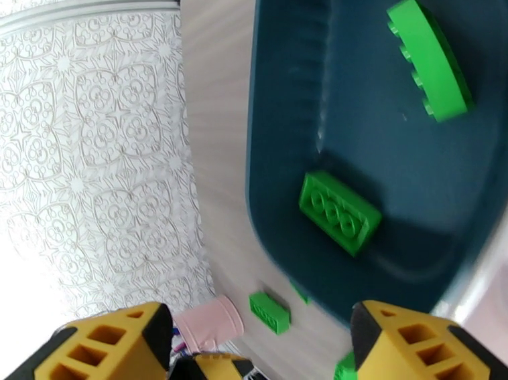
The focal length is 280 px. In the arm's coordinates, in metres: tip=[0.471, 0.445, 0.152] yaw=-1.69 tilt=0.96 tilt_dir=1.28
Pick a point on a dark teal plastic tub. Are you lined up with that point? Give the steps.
Dark teal plastic tub: at (402, 167)
Going straight down, the gripper lands at: (428, 215)
Offset right in the image ≈ -0.026 m
Offset up in the image ≈ 0.025 m
Image right, in the arm's axes = (cos(yaw), sin(yaw)) = (cos(-1.69), sin(-1.69)) = (-0.119, -0.993)
Image up, in the arm's axes = (-sin(yaw), cos(yaw)) = (0.993, -0.119)
Move = offset right × image right + offset up × image up = -0.026 × (-0.119, -0.993) + 0.025 × (0.993, -0.119) = (0.028, 0.023) m
New position = tip + move = (0.471, 0.445) + (0.028, 0.023) = (0.499, 0.468) m
Length of the move = √(0.028² + 0.023²) = 0.036 m
Lined up (within 0.02 m)? 0.036 ≥ 0.02, so no
